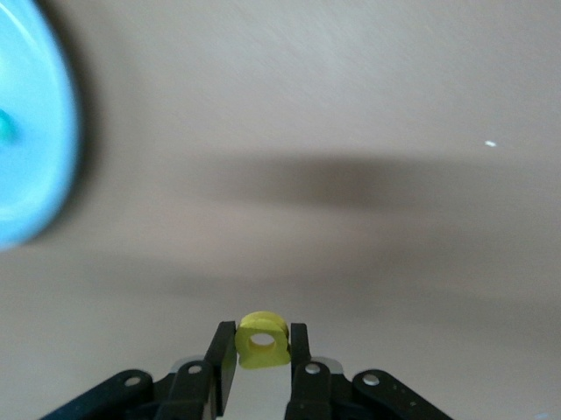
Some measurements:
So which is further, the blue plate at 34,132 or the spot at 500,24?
I'd go with the blue plate at 34,132.
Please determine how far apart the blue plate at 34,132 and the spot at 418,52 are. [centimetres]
Somewhere around 23.5 cm.
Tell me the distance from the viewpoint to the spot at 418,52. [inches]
Close to 7.1 in.
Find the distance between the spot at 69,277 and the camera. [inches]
The spot at 69,277 sits about 10.0 in away.
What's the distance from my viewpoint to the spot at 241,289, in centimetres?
I'd estimate 23.7 cm.
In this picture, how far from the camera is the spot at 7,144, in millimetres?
It's about 218 mm away.
